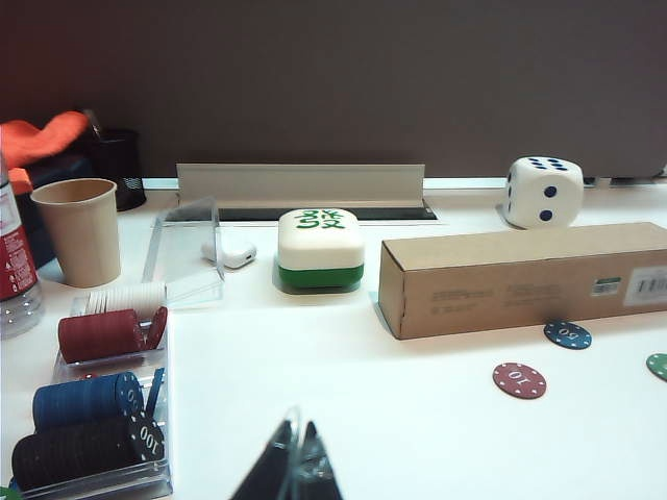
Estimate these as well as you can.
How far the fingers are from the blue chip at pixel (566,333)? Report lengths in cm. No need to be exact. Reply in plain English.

I estimate 38 centimetres.

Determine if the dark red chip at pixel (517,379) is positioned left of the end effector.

no

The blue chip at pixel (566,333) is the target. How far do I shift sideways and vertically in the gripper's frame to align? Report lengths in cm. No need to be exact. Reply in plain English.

The in-plane displacement from the gripper axis to the blue chip at pixel (566,333) amounts to 20 centimetres right and 19 centimetres down.

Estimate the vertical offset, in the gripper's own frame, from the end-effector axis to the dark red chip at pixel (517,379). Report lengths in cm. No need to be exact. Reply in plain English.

The TCP, moving up or down in the gripper's own frame to center on the dark red chip at pixel (517,379), needs to go 18 centimetres down.

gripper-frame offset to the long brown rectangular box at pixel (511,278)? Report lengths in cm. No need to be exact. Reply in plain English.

It's 15 centimetres right, 14 centimetres down and 28 centimetres forward.

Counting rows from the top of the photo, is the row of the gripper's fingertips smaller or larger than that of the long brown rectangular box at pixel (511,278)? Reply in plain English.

The row number is larger for the gripper's fingertips.

